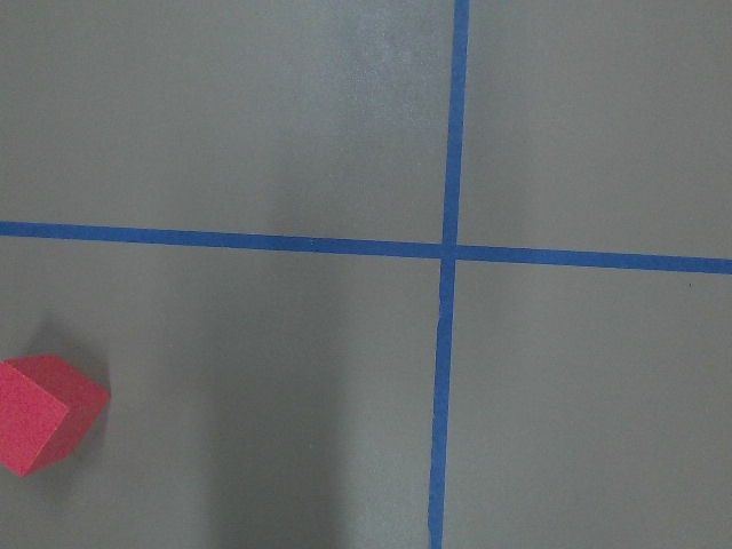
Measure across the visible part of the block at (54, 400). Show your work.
Real size ≈ 6.7 cm
Edge pixels: (54, 356), (54, 461)
Apparent size = 461 - 356 = 105 px
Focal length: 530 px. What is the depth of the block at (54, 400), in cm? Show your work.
Distance = focal length * real size / apparent size = 530 * 6.7 / 105 = 33.8 cm
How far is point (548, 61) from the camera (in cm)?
36.0
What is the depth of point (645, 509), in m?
0.345
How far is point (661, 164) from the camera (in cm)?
35.5
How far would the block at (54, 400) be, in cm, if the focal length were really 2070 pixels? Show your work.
Distance = focal length * real size / apparent size = 2070 * 6.7 / 105 = 132.1 cm
